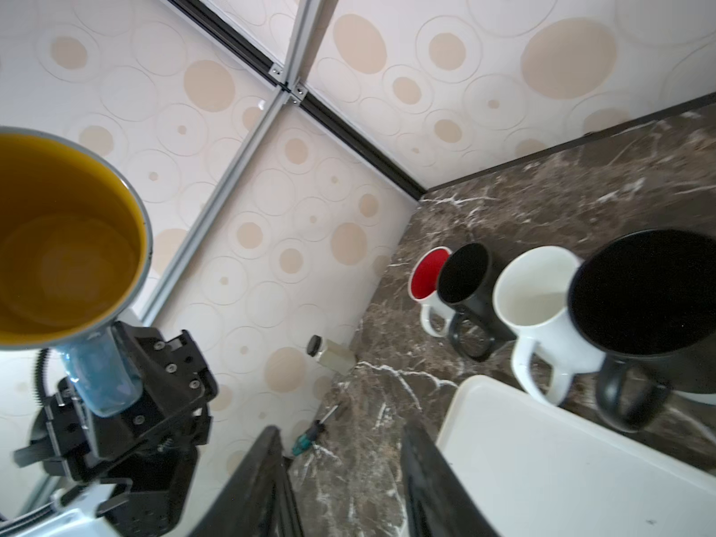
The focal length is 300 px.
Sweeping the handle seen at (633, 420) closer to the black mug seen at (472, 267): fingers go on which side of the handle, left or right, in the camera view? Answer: right
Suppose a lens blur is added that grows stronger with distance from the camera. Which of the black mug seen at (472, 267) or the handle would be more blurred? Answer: the black mug
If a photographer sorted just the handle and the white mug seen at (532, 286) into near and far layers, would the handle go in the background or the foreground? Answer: the foreground
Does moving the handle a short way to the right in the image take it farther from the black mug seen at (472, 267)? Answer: yes
